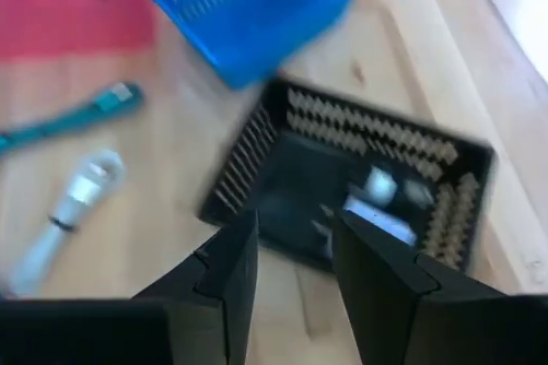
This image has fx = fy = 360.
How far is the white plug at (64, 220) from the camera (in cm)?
25.2
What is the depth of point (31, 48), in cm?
32.3
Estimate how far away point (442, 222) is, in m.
0.232
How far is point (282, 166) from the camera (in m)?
0.275
